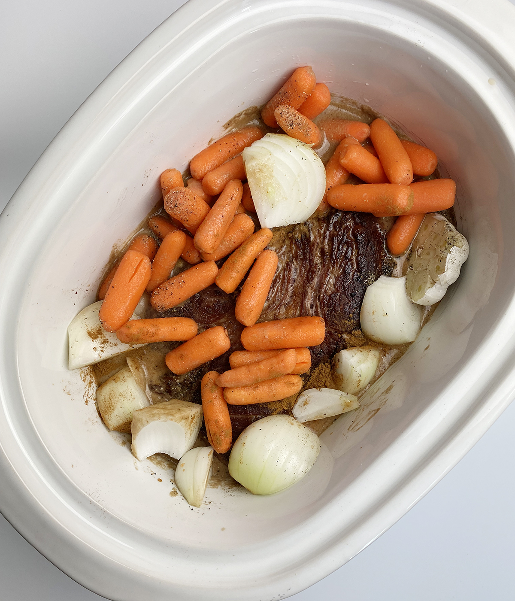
Give me the width of the white onion quarter at pixel (284, 179), please. No need to be exact.
The width of the white onion quarter at pixel (284, 179) is 5cm.
What gripper opening do I need for the baby carrot at pixel (125, 290)? No need to be exact.
To grasp the baby carrot at pixel (125, 290), the gripper must open about 2cm.
Give the depth of the white onion quarter at pixel (284, 179) relative to the camera. No need to be exact.
The white onion quarter at pixel (284, 179) appears at a camera distance of 43cm.
how big is the baby carrot at pixel (125, 290) lengthwise
No need to be exact.
The overall length of the baby carrot at pixel (125, 290) works out to 6cm.
